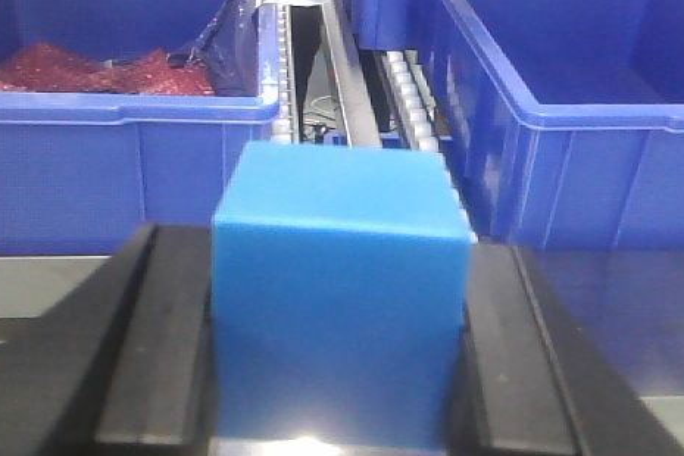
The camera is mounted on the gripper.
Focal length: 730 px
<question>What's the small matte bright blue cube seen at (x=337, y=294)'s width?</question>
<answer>3.2 cm</answer>
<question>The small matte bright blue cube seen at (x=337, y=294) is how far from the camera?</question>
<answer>9.4 cm</answer>
